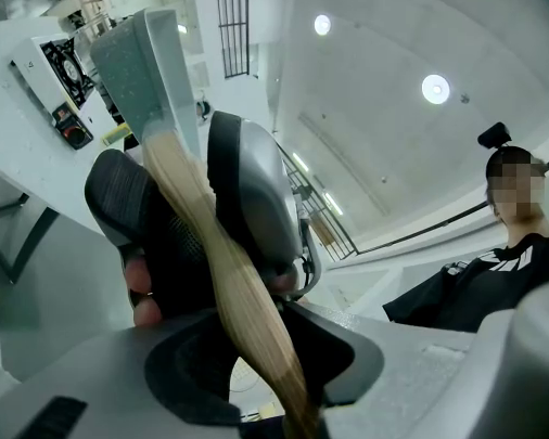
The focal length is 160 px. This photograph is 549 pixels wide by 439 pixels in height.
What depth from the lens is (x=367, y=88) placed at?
10.507ft

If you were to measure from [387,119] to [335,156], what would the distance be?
214.7cm

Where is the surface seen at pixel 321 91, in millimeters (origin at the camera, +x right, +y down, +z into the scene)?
(1559, -4111, 4412)

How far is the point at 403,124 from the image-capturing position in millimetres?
2976

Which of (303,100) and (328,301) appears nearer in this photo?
(328,301)

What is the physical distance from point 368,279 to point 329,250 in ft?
7.281

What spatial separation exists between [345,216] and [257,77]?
530.0 centimetres

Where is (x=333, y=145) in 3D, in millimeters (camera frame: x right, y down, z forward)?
(2048, -2535, 5226)

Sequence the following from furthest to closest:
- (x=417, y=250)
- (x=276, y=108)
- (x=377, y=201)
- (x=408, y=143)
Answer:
(x=276, y=108)
(x=377, y=201)
(x=408, y=143)
(x=417, y=250)

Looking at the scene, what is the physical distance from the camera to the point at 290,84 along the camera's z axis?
479.3 centimetres

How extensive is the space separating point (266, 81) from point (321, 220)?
5.006m

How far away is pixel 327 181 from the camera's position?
5.729m

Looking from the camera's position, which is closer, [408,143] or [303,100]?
[408,143]

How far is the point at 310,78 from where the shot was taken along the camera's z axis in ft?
14.491

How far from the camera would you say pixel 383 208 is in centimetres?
453.8

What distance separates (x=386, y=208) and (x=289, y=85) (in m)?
5.247

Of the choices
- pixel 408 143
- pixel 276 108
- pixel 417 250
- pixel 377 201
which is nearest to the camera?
pixel 417 250

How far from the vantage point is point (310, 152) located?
594.4 centimetres

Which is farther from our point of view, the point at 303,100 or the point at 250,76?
the point at 303,100

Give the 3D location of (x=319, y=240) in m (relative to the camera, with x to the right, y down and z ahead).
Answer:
(1.263, 0.577, 4.500)

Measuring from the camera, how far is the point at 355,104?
377.9 centimetres

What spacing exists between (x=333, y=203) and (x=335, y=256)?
190.3cm

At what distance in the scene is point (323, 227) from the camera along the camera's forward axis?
15.266 ft
